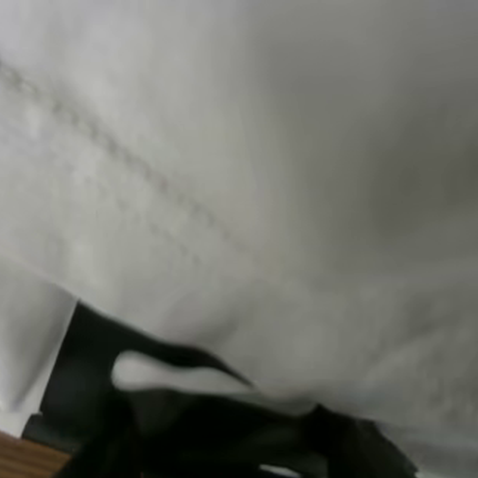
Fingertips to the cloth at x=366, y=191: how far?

5.4 cm

